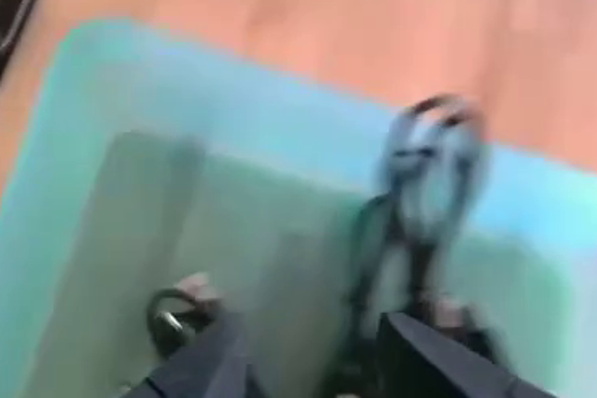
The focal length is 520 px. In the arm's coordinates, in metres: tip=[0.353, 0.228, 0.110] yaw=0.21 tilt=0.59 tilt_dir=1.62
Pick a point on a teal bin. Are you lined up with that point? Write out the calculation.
Teal bin: at (197, 166)
Going straight down, the gripper lands at: (264, 347)
Offset right in the image ≈ -0.030 m
Offset up in the image ≈ 0.078 m
Image right, in the arm's axes = (cos(yaw), sin(yaw)) = (cos(0.21), sin(0.21)) = (0.978, 0.208)
Image up, in the arm's axes = (-sin(yaw), cos(yaw)) = (-0.208, 0.978)
Move = offset right × image right + offset up × image up = -0.030 × (0.978, 0.208) + 0.078 × (-0.208, 0.978) = (-0.046, 0.070) m
New position = tip + move = (0.353, 0.228) + (-0.046, 0.070) = (0.307, 0.298) m
Distance to move = √((-0.046)² + 0.070²) = 0.084 m
Lined up (within 0.02 m)? 0.084 ≥ 0.02, so no
